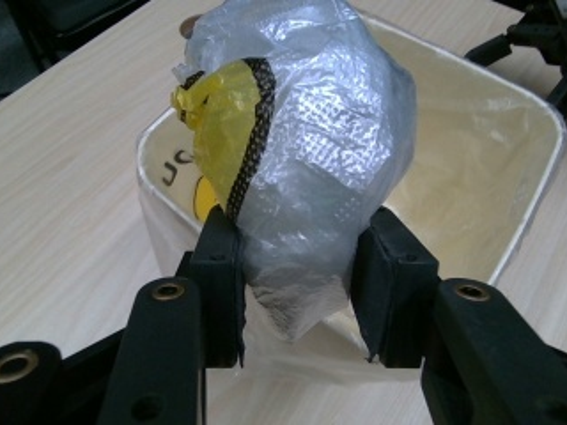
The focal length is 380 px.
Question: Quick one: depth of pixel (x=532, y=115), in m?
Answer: ~0.194 m

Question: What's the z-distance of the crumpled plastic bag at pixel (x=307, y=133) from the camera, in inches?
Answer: ~3.3 in

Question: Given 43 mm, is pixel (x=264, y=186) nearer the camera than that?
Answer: nope

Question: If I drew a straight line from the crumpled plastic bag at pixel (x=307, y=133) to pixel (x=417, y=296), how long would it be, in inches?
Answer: ~1.6 in

